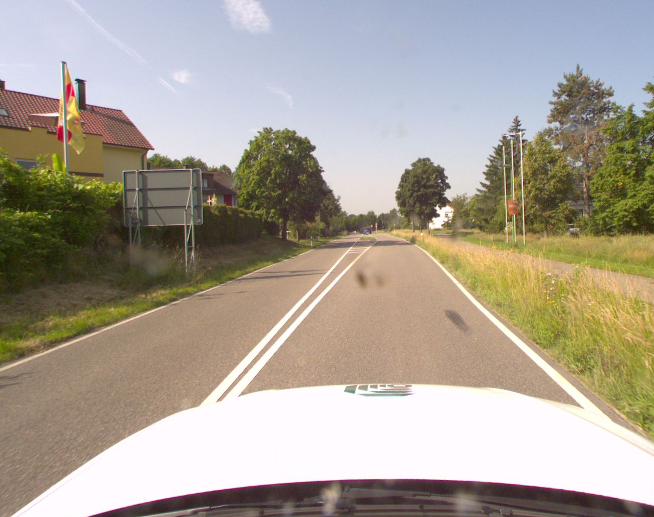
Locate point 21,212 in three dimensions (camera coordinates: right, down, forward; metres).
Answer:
(-7.78, -1.23, 11.61)

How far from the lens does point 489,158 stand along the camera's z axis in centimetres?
6230

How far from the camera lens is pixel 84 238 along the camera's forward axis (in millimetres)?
12597

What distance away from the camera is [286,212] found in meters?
37.9

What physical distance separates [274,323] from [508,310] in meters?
4.01

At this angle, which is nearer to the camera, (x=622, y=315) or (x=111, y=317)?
(x=622, y=315)

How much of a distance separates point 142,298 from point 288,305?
401 centimetres

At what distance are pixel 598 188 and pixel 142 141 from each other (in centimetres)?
3321

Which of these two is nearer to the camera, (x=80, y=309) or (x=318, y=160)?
(x=80, y=309)

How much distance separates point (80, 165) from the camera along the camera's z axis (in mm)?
23228

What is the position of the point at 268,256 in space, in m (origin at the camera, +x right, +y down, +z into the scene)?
(-3.34, -0.19, 25.17)

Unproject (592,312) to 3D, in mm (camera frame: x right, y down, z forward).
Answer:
(3023, 615, 4438)

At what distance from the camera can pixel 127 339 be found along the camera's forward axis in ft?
22.1

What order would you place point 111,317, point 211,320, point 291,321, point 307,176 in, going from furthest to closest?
point 307,176 → point 111,317 → point 211,320 → point 291,321

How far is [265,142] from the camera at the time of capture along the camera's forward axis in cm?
3580

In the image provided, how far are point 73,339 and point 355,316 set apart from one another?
440cm

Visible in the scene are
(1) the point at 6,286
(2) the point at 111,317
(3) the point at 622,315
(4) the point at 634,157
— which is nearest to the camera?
(3) the point at 622,315

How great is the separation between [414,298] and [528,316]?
9.85ft

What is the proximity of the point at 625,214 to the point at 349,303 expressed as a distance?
24469 millimetres

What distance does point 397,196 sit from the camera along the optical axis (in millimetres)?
52472

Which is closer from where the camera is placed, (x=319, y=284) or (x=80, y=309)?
(x=80, y=309)

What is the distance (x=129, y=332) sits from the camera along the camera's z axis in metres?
7.24

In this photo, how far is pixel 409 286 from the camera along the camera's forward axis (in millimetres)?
10606
